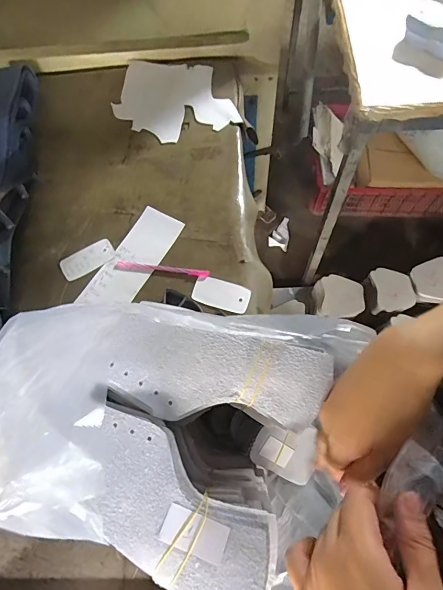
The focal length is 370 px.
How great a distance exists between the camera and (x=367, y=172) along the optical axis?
1432 millimetres

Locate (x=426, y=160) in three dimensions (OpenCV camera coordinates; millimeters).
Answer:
(771, -507, 1389)

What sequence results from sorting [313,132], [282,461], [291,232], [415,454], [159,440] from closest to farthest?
[415,454]
[159,440]
[282,461]
[313,132]
[291,232]

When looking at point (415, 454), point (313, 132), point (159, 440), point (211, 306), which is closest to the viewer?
point (415, 454)

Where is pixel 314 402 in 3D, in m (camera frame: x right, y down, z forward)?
(0.084, 0.097, 0.333)

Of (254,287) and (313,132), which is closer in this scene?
(254,287)

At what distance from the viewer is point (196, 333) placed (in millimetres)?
331

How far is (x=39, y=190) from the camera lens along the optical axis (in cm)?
77.8

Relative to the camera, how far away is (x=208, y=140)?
2.712 feet

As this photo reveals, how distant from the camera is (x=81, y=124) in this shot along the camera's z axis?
2.894 feet

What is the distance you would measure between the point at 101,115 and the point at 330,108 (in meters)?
1.127

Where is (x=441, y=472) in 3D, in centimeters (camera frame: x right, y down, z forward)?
(15.4, 12.4, 25.8)

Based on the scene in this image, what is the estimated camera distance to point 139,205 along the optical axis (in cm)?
76.5

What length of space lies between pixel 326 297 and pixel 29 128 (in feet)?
3.234

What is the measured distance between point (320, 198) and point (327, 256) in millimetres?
277

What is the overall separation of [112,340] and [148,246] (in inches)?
16.41

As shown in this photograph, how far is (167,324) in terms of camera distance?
13.16 inches

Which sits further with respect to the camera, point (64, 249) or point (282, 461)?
point (64, 249)

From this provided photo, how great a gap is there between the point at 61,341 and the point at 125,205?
49.7cm

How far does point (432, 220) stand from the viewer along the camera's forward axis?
62.12 inches

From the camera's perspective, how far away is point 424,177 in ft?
4.691

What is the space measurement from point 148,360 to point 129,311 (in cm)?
4.8

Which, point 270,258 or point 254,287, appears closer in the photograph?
point 254,287
